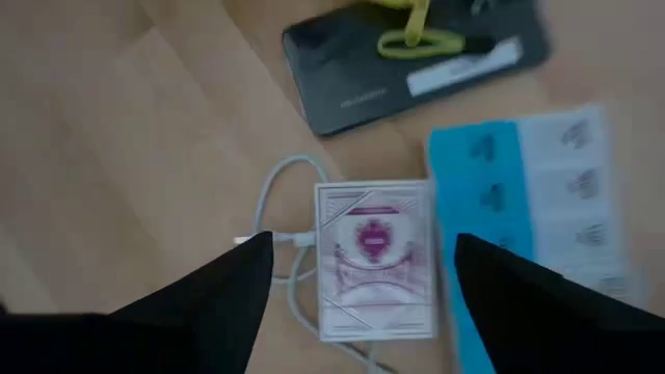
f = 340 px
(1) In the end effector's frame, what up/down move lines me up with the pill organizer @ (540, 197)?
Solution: The gripper should go 0.02 m down.
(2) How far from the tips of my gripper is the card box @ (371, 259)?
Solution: About 0.09 m straight-line.
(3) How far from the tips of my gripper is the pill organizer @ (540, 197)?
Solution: About 0.15 m straight-line.
